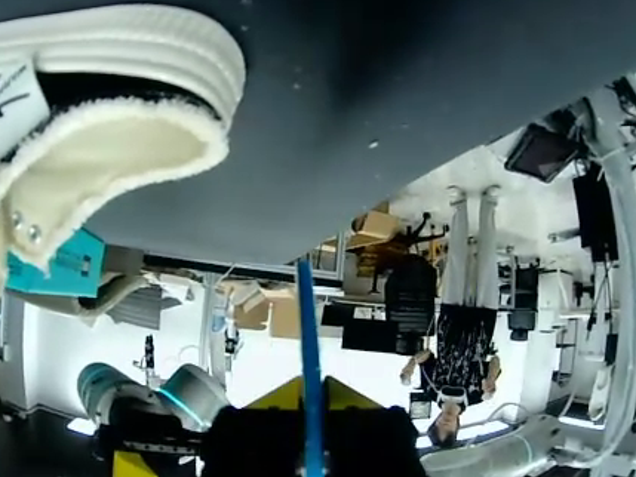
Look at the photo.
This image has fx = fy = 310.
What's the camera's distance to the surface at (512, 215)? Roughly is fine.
Around 218 cm
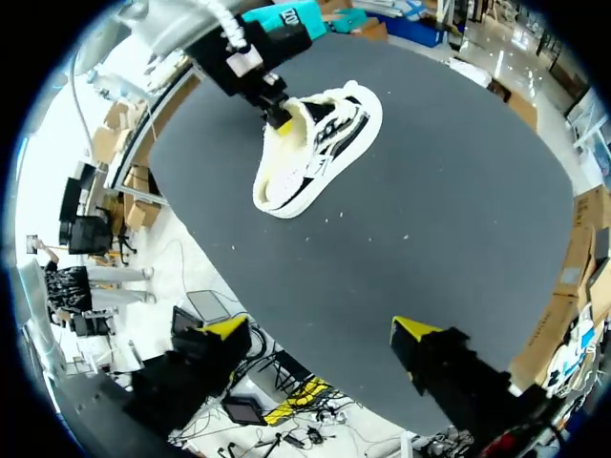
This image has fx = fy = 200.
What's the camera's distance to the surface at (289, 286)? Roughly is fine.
Around 29 cm
